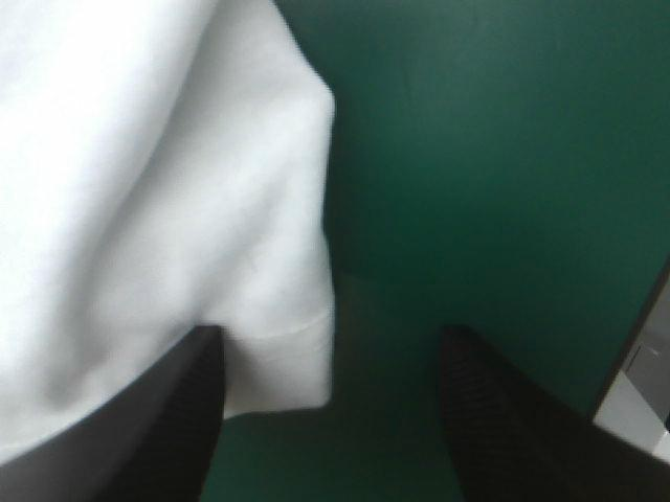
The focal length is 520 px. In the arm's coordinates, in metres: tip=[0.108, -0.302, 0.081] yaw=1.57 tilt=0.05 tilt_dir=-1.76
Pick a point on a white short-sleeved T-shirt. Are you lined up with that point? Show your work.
White short-sleeved T-shirt: at (158, 188)
Where the gripper would land: (337, 357)
Error right in the image ≈ -0.036 m
Error up in the image ≈ 0.042 m
Image right, in the arm's axes = (cos(yaw), sin(yaw)) = (cos(1.57), sin(1.57)) = (0.001, 1.000)
Image up, in the arm's axes = (-sin(yaw), cos(yaw)) = (-1.000, 0.001)
Move = error right · image right + error up · image up = -0.036 · (0.001, 1.000) + 0.042 · (-1.000, 0.001) = (-0.042, -0.036) m
Target = tip + move = (0.108, -0.302) + (-0.042, -0.036) = (0.066, -0.338) m
Distance to move = √((-0.042)² + (-0.036)²) = 0.055 m
Lined up (within 0.02 m)? 0.055 ≥ 0.02, so no
